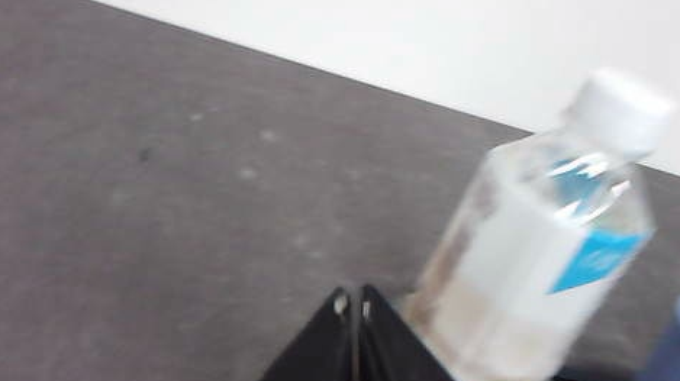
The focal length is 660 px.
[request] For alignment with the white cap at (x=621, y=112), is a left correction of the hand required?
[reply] nope
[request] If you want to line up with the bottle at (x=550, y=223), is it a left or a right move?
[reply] That's right.
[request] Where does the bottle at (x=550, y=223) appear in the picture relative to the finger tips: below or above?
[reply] The bottle at (x=550, y=223) appears above the finger tips in the picture.
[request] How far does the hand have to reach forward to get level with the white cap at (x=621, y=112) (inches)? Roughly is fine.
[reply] The white cap at (x=621, y=112): 4 inches.
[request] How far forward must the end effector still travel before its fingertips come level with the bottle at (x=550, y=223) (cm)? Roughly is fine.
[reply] The bottle at (x=550, y=223): 9 centimetres.
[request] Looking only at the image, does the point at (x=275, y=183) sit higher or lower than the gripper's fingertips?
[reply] In the image, the point at (x=275, y=183) appears higher than the gripper's fingertips.
